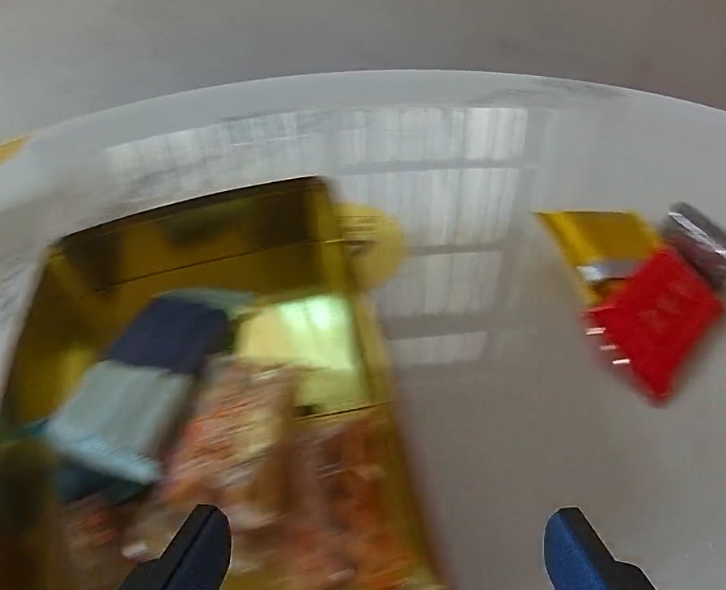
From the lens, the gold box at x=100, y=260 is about 27 centimeters away.
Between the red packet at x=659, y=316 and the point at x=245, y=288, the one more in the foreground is the red packet at x=659, y=316.
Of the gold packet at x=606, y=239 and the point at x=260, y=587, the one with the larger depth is the gold packet at x=606, y=239.
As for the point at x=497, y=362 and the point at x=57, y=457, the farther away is the point at x=497, y=362.
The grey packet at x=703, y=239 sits 26 centimeters from the camera.
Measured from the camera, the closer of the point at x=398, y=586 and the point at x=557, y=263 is the point at x=398, y=586.
